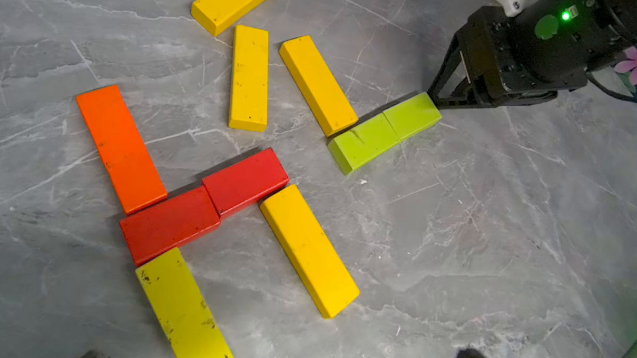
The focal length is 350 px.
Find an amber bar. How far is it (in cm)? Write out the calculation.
Pixel: (309, 249)
Edges: (292, 263), (329, 240)
Apparent span = √((329 − 292)² + (263 − 240)²) = 44 px
Physical span ≈ 3.2 cm
Distance from the camera = focal length × physical span / apparent span = 350 × 3.2 / 44 = 25.5 cm
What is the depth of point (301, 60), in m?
0.32
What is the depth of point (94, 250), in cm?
23.0
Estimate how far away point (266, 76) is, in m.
0.30
